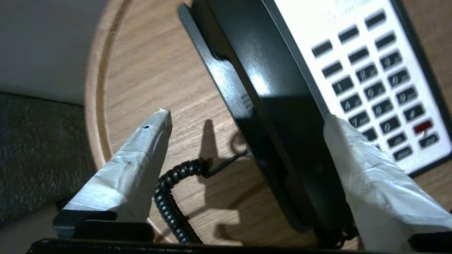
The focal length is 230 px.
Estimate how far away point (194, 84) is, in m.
0.240
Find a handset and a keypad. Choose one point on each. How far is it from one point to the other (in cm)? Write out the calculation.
Handset: pixel (278, 116), depth ≈ 16.0 cm
Keypad: pixel (381, 80), depth ≈ 16.6 cm
Gap across the image ≈ 8.1 cm
Depth gap = 16.6 - 16.0 = 0.6 cm
Straight-line distance = sqrt(gap across the image^2 + depth gap^2) = sqrt(8.1^2 + 0.6^2) = 8.1 cm
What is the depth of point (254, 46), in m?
0.154
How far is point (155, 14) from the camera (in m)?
0.245
